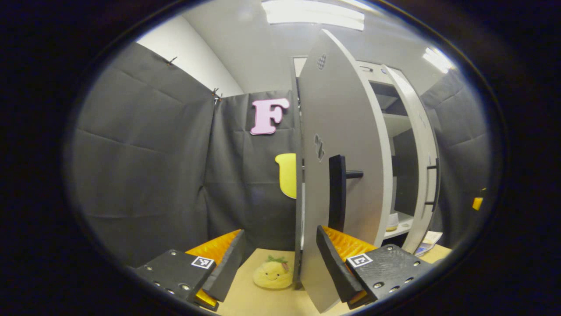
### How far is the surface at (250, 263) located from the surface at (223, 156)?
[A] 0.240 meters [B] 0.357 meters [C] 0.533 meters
A

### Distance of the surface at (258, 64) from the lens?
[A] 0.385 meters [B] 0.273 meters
A

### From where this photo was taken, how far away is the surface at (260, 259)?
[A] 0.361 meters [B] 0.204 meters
B

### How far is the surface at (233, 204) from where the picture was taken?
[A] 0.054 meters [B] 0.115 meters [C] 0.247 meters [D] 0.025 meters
C

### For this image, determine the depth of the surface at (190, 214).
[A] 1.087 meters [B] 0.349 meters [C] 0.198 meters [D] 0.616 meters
C

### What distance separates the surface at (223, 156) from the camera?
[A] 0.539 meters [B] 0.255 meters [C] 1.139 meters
B

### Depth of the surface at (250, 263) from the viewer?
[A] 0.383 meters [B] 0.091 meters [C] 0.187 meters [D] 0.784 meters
C

